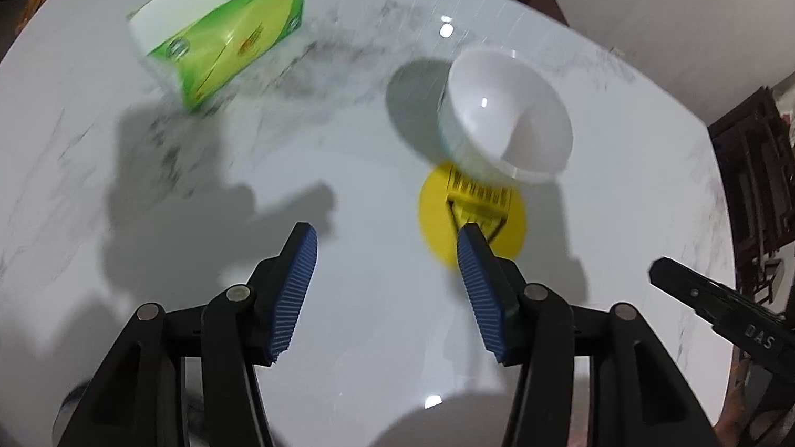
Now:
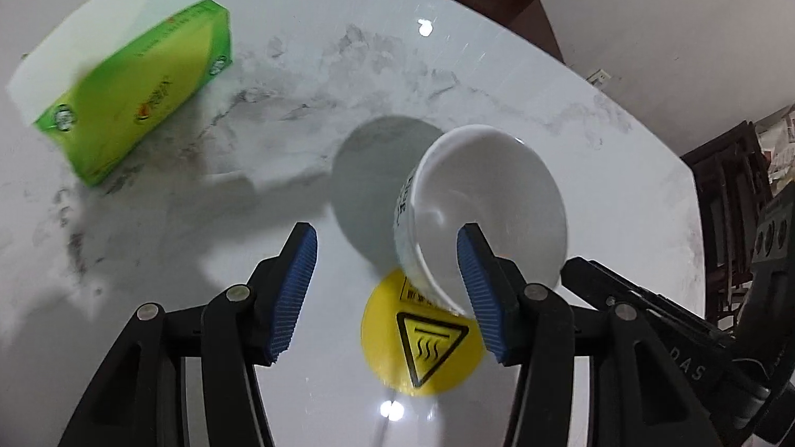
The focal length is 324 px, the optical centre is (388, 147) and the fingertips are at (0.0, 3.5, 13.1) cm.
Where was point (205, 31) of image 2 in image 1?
out of view
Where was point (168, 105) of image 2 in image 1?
[259, 48]
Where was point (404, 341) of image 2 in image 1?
[454, 221]
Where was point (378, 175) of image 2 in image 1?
[422, 96]
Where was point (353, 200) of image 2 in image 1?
[404, 113]
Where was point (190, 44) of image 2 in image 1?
[279, 2]
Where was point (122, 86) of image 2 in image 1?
[231, 25]
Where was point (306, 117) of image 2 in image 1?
[363, 59]
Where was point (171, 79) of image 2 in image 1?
[264, 26]
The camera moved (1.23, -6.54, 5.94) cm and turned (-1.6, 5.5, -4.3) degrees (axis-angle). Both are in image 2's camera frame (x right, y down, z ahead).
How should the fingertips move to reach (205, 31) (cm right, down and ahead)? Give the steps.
In image 1: out of view, so can't triangulate
Depth ≈ 15.0 cm
Right of the camera ≈ -10.1 cm
Down from the camera ≈ -6.4 cm
Offset = (right, down, depth) − fingertips = (-10.1, -6.4, 15.0) − (0.0, 3.5, 13.1) = (-10.1, -9.9, 1.9) cm
Is that point where the fingertips would close? no
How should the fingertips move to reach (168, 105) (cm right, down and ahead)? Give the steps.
In image 1: (259, 48)
Lens distortion: significant, but it mostly cancels in the depth
Corrected for the turn = (259, 48) rotated by (1.6, -5.5, 4.3) degrees = (229, 22)
Disparity in y = 22 − 105 = -83 px
Pixels from centre = 22 − 147 = -125 px
Depth = (focal length × move down − pixels from centre × move ahead) ÷ disparity = (324 × (-6.54) − (-125) × 5.94) ÷ (-83) = (-2118.96 − (-742.5)) ÷ (-83) = -1376.46 ÷ (-83) = 16.6 cm
Right of the camera ≈ -13.6 cm
Down from the camera ≈ -2.6 cm
Offset = (right, down, depth) − fingertips = (-13.6, -2.6, 16.6) − (0.0, 3.5, 13.1) = (-13.6, -6.1, 3.5) cm
Is that point where the fingertips would close? no
